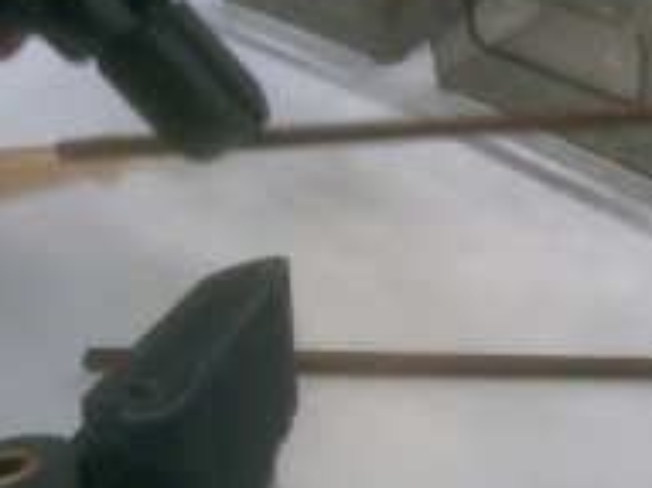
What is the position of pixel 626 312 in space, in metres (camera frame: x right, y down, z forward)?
(0.096, 0.022, 0.224)

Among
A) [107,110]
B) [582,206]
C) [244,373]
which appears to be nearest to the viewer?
[244,373]

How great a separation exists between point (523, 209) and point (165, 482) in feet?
0.72

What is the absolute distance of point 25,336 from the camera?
11.23 inches

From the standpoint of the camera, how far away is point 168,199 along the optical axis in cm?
32.6

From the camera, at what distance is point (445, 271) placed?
25.7 centimetres

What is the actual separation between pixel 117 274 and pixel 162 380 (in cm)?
23.2

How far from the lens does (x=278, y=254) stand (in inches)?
11.21

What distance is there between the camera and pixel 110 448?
7.2 centimetres

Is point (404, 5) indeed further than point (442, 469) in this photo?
Yes

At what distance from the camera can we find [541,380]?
0.21 meters

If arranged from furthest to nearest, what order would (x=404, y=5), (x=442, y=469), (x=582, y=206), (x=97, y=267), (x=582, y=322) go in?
(x=404, y=5) > (x=97, y=267) > (x=582, y=206) > (x=582, y=322) > (x=442, y=469)

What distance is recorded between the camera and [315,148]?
1.081ft

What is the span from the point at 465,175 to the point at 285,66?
0.14 meters

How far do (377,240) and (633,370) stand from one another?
107 millimetres

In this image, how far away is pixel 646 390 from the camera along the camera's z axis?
20.2 cm

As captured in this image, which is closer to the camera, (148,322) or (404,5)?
(148,322)

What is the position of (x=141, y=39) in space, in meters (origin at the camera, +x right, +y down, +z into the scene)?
(-0.047, -0.054, 0.207)

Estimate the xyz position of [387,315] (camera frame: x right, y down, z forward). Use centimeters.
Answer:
(2.1, 2.4, 24.9)

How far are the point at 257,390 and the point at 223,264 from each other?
0.664 ft

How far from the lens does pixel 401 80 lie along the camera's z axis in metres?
0.35

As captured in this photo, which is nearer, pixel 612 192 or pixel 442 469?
pixel 442 469

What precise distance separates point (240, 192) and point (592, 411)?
0.17 m
